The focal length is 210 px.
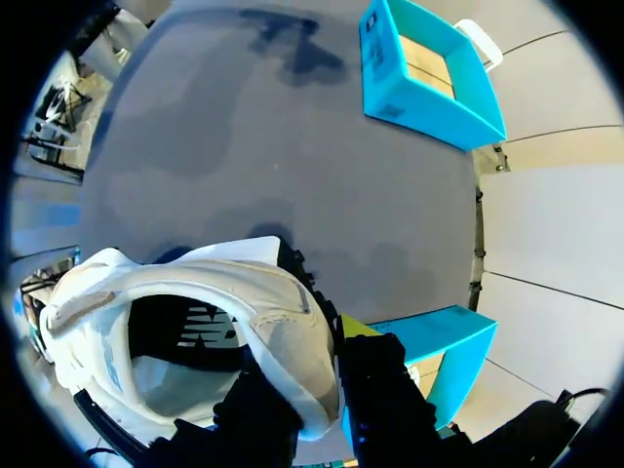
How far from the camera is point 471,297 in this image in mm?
1541

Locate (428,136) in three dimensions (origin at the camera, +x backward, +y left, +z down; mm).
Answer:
(-377, -230, -230)

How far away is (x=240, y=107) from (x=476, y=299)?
2212 mm

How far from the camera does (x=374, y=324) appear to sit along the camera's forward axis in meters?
0.376

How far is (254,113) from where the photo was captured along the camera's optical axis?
0.291 meters

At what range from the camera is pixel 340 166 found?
335 mm

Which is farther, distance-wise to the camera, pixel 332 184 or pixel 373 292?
pixel 373 292

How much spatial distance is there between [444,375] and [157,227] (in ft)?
2.542

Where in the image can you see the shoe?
(196,332)

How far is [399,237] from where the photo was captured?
37.5 centimetres

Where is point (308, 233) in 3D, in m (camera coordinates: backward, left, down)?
(-0.333, 0.028, -0.010)

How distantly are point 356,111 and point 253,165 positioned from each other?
216 mm

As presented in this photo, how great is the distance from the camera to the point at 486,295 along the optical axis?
136.3cm

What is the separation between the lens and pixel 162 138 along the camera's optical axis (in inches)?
9.82

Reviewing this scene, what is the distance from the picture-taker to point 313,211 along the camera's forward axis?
13.04 inches

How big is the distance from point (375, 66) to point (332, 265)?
38.1cm

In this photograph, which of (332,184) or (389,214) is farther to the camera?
(389,214)

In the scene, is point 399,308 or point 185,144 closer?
point 185,144
